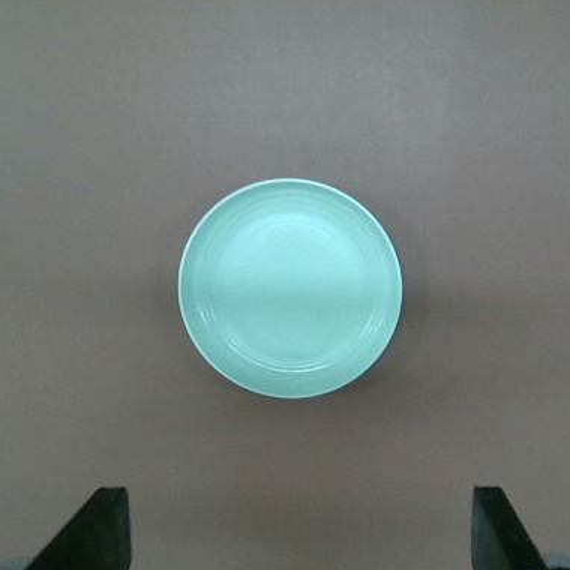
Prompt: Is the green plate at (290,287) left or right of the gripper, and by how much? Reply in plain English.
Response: Close to 3.5 cm left.

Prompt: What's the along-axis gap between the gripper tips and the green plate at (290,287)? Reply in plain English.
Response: It's 37.5 cm.

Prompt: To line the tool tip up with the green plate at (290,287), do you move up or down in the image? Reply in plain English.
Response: Looks like up.

